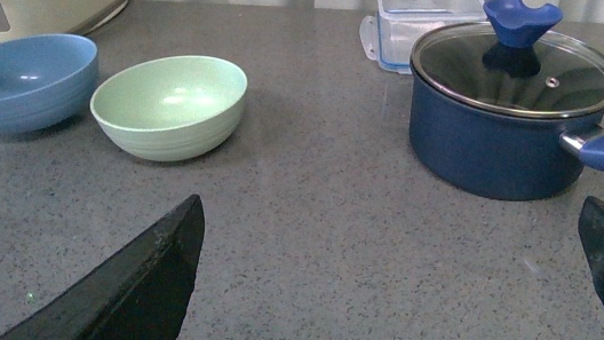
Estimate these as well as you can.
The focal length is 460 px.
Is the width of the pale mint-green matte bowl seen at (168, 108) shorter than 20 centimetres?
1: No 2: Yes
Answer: 2: Yes
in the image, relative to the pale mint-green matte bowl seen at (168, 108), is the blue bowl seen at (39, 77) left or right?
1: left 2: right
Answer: 1: left
